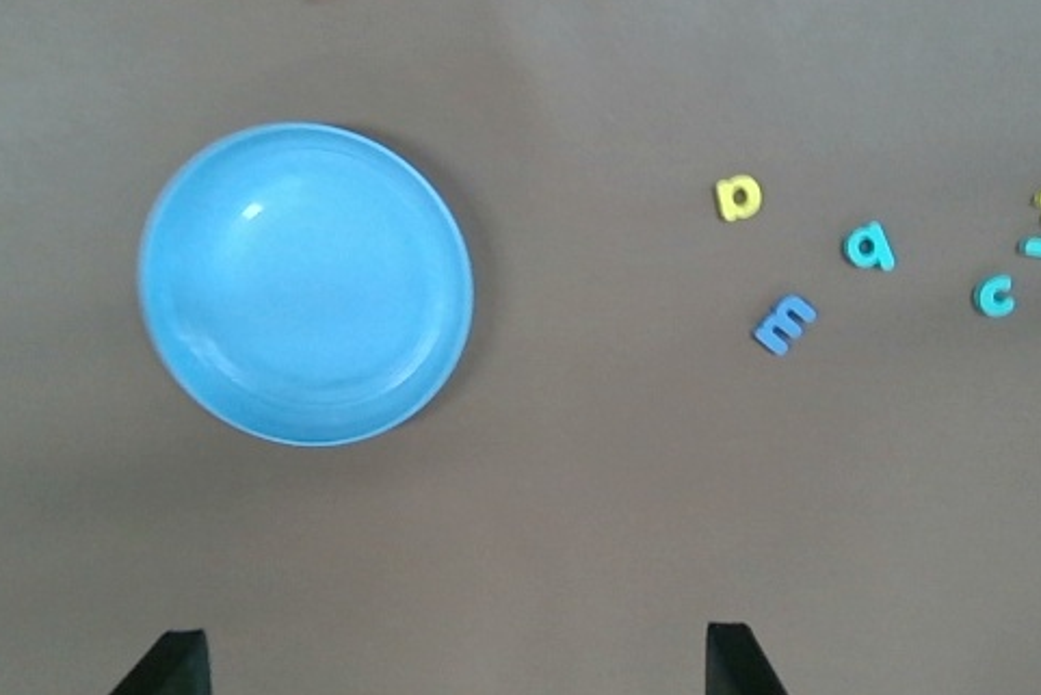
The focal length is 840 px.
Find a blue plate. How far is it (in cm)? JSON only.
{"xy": [308, 289], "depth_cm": 52.3}
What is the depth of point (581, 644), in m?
0.593
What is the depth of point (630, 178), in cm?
51.5
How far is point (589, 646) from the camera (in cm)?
59.4
